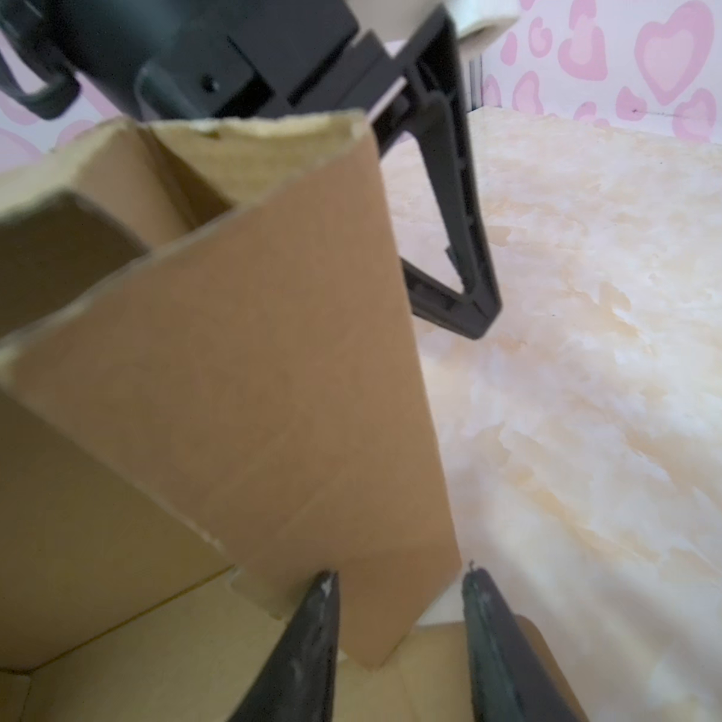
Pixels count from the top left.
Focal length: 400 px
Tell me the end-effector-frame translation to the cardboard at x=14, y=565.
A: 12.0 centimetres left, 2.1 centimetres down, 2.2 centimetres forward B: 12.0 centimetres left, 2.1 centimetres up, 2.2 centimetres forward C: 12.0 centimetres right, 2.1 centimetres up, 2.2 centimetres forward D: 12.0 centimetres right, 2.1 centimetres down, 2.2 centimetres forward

A

